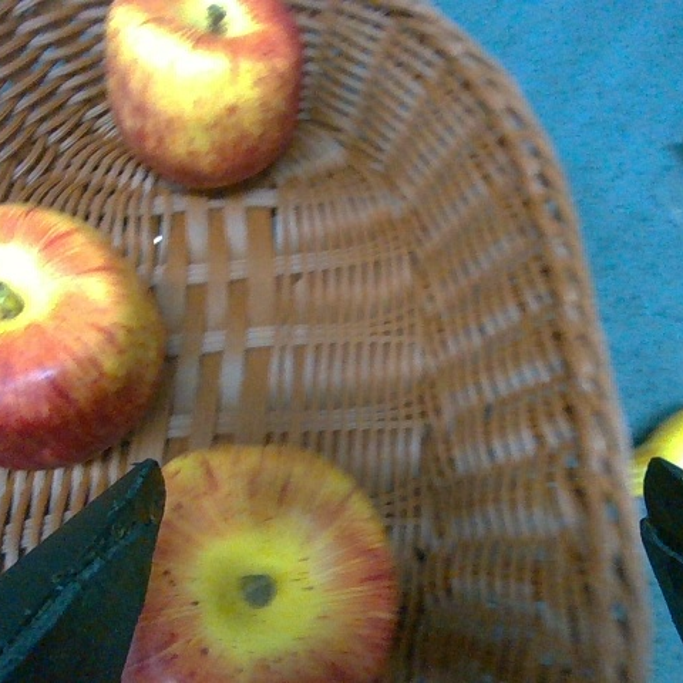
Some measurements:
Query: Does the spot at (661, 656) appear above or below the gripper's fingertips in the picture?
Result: The spot at (661, 656) appears below the gripper's fingertips in the picture.
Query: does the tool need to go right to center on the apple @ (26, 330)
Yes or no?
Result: No.
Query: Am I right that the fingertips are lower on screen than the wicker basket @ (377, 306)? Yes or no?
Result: Yes.
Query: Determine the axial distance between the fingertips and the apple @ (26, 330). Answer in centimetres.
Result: Roughly 4.0 centimetres ahead of the tips.
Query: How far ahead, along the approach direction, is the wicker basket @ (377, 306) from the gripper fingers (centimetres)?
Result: It's 12.4 centimetres.
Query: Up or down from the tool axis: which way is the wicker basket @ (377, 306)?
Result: It's down.
